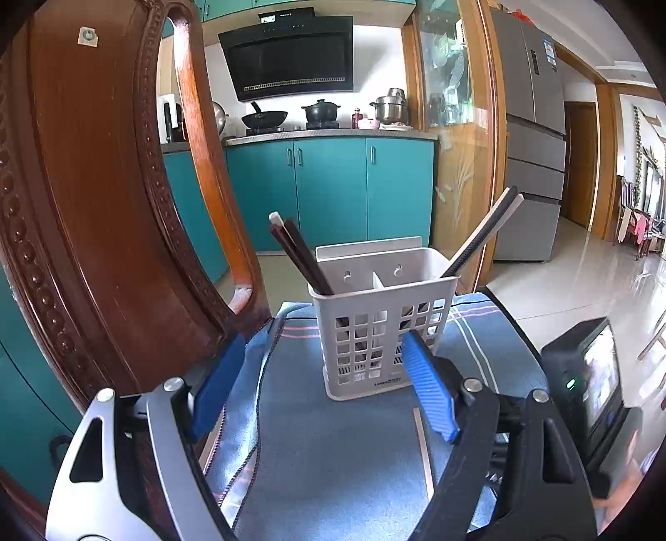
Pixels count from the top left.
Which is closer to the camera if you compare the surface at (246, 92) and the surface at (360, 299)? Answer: Looks like the surface at (360, 299).
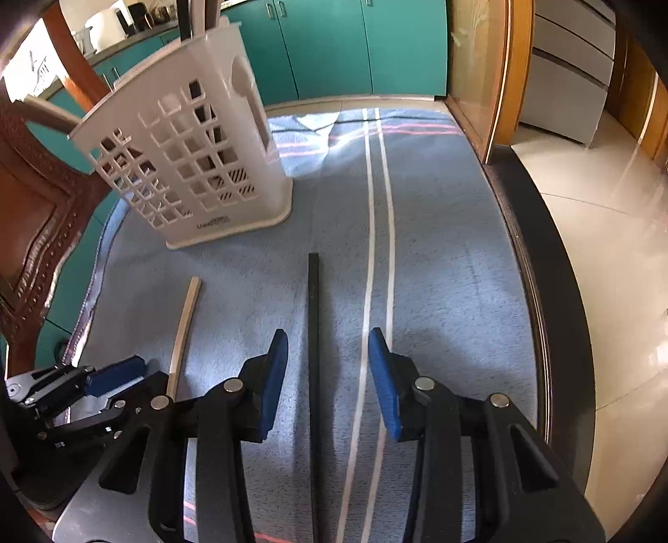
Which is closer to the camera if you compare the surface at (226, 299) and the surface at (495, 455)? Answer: Looks like the surface at (495, 455).
